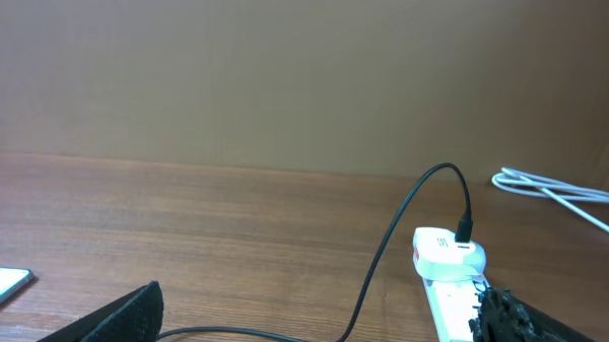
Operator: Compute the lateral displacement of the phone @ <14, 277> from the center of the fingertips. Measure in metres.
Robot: I'd say 0.314 m to the left.
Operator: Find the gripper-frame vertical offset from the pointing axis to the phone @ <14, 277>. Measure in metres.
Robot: The gripper should go 0.156 m down.
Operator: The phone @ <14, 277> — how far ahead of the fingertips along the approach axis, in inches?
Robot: Around 7.4 in forward.
